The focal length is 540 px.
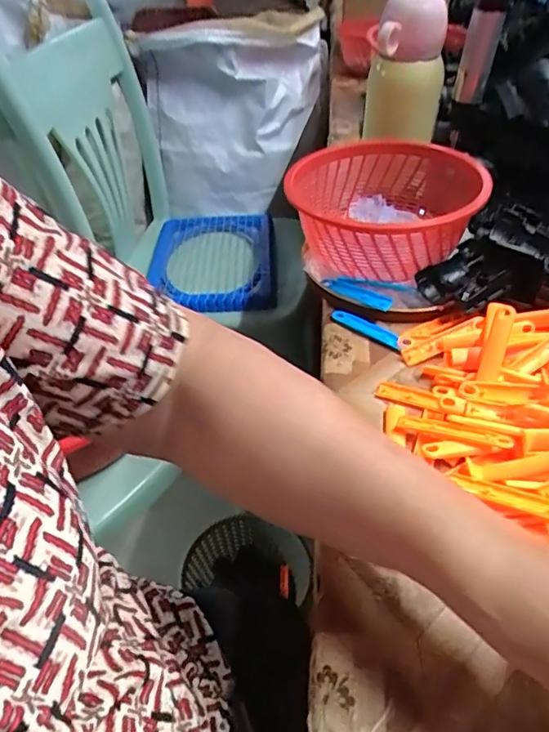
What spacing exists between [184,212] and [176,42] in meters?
0.331

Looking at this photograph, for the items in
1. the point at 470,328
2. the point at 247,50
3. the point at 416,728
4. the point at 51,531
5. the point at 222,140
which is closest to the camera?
the point at 51,531

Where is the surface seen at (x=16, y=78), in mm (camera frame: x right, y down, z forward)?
(-416, -465, 872)

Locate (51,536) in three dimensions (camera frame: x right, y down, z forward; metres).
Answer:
(-0.088, 0.067, 0.214)

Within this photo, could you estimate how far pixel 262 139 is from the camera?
1.130 m

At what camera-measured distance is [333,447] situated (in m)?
0.265

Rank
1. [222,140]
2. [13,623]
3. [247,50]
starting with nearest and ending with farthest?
[13,623]
[247,50]
[222,140]

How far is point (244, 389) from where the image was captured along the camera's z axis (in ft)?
0.979

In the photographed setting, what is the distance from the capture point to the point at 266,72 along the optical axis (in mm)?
1038

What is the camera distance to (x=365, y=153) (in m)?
0.558

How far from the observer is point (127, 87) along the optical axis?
110.6cm

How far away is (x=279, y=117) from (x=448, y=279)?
0.781 meters

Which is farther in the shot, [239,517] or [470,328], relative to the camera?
[239,517]

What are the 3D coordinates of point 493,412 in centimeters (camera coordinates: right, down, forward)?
(15.2, 3.2, 37.6)

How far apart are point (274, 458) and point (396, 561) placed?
0.244 ft

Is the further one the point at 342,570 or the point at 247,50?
the point at 247,50

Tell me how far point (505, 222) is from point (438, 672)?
1.219 ft

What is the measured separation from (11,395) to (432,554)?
0.619 feet

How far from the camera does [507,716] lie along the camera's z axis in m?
0.258

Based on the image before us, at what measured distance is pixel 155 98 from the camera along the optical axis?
1.142m

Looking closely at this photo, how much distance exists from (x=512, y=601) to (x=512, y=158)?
473 millimetres

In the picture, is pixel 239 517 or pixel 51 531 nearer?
pixel 51 531

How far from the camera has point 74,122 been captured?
2.937 ft
